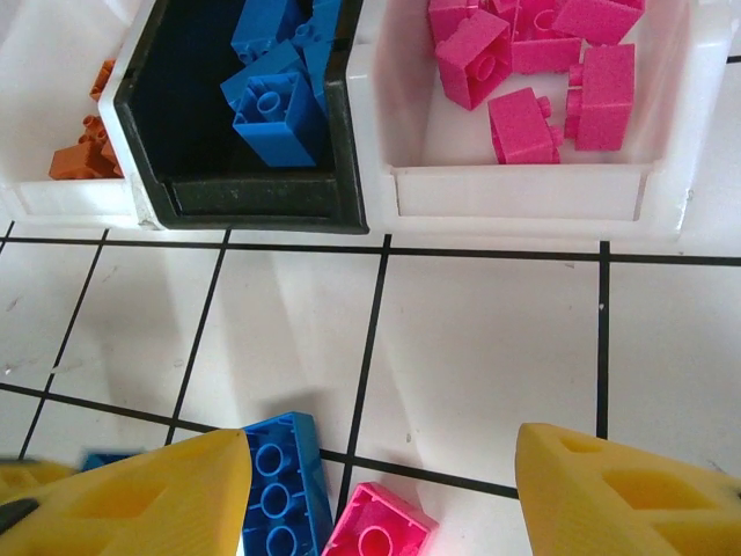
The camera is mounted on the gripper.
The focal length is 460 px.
What do the fingertips have to move, sideways, up/down and forward/back, to reach the studded pink lego at (598, 107)? (in millimeters) Roughly is fine.
Answer: 91 millimetres to the right, then 54 millimetres up, then 131 millimetres forward
Distance, please: fingertips to the pink brick at (523, 138). (in millimeters) Roughly is fine.
Answer: around 149 millimetres
